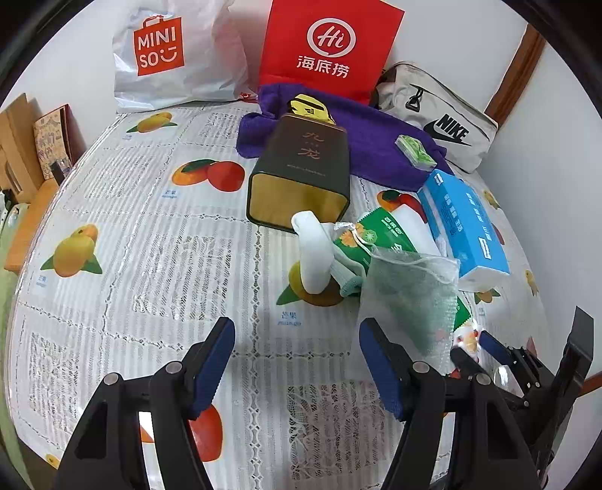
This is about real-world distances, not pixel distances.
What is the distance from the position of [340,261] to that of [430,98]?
47.0 centimetres

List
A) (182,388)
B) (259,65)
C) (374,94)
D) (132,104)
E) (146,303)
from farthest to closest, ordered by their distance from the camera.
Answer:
(374,94) > (259,65) > (132,104) > (146,303) > (182,388)

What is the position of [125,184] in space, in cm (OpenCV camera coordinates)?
(-19.6, -8.8, 19.9)

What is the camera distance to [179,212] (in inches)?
7.79

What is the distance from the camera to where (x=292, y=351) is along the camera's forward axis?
0.160 metres

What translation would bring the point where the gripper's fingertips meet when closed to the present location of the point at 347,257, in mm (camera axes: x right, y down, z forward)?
(36, -38, 34)

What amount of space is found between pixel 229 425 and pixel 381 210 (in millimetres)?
202

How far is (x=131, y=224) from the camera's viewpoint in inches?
7.04

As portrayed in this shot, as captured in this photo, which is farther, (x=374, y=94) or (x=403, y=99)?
(x=374, y=94)

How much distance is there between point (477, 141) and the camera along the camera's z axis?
0.376 metres

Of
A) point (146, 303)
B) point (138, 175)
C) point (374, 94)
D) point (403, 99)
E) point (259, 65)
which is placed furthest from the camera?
point (374, 94)

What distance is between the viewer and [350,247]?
169 mm

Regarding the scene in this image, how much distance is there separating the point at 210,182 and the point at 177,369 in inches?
8.04

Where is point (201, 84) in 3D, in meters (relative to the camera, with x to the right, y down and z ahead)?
(-0.154, -0.284, 0.266)

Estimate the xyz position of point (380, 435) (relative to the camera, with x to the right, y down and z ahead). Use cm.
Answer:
(6.6, 13.7, 13.6)

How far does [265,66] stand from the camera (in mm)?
312

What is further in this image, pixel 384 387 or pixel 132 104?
pixel 132 104

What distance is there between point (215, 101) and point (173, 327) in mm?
379

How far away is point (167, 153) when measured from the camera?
0.769 ft

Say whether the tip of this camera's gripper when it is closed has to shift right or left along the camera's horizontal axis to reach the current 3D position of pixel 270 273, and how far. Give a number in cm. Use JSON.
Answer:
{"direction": "left", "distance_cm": 2.1}

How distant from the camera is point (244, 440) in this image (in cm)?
12.0

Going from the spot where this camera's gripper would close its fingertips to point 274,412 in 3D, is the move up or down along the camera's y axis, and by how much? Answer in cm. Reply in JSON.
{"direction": "down", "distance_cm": 6.8}

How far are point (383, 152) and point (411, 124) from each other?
167mm

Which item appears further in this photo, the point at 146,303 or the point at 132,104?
the point at 132,104

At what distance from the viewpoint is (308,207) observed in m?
0.183

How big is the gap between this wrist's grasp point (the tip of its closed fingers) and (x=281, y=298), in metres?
0.050

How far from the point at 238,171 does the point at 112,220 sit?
14.9 cm
